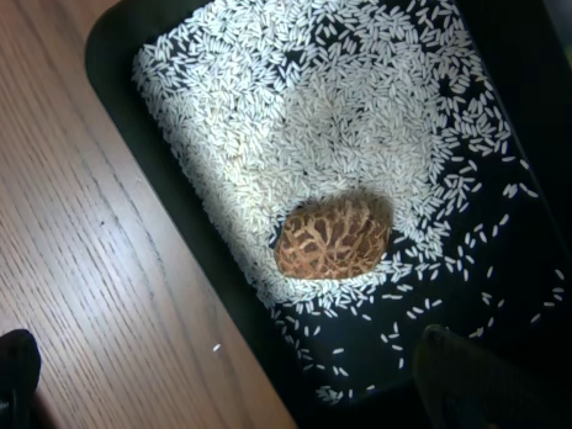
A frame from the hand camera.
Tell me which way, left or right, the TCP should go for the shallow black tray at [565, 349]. right
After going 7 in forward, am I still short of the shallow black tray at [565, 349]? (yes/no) no
